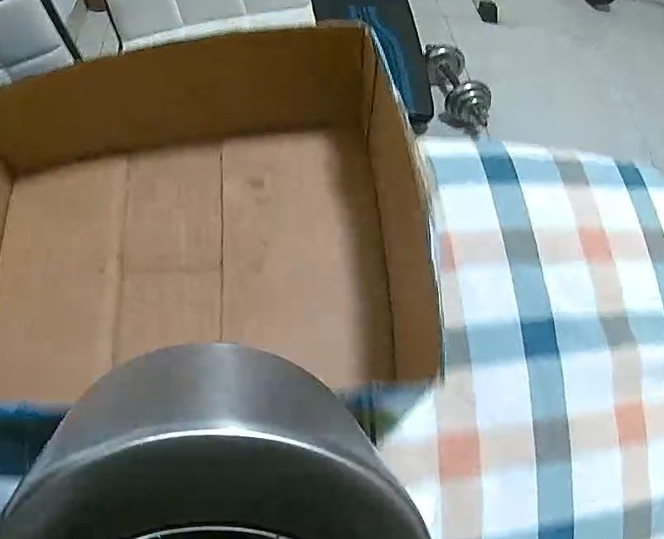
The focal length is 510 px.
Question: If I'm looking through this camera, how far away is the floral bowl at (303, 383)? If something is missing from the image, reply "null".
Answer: null

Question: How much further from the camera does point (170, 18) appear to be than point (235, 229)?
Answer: 0.527 meters

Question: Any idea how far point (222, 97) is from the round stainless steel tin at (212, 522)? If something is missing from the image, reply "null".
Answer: 0.360 meters

